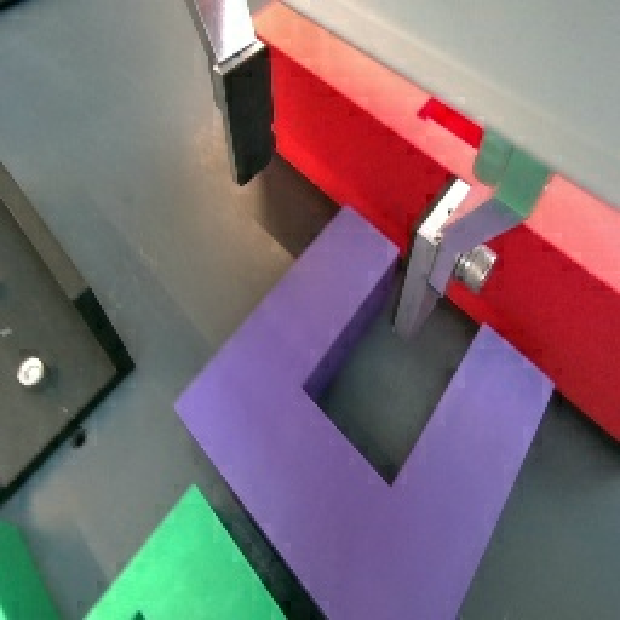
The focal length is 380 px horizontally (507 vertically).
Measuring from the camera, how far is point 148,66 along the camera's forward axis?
0.865 ft

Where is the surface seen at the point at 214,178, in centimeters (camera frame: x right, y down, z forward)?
(-5.2, -5.8, 22.0)

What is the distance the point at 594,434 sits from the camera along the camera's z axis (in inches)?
6.39

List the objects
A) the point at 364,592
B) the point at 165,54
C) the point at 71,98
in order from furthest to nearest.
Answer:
1. the point at 165,54
2. the point at 71,98
3. the point at 364,592

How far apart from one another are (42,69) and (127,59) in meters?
0.06

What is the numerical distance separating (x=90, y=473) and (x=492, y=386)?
159 mm

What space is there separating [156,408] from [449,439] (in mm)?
119

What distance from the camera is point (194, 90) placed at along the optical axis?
0.25 meters

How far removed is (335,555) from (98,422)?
0.11 m

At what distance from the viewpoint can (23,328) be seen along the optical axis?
0.17 meters

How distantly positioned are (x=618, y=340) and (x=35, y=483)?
0.23m

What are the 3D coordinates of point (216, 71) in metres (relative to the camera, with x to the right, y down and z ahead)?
(-0.034, -0.069, 0.146)

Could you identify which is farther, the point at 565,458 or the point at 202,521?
the point at 565,458

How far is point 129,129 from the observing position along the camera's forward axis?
0.24 metres

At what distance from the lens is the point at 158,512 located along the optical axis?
146 millimetres

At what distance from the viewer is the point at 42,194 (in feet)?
0.70

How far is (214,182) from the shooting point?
0.22 meters

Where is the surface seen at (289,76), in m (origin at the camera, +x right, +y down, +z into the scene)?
(-0.007, -0.087, 0.187)

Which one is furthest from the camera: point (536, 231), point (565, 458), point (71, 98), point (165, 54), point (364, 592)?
point (165, 54)

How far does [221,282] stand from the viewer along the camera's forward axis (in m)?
0.19

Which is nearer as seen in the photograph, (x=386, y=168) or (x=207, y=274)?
(x=386, y=168)

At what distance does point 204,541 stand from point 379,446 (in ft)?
0.25
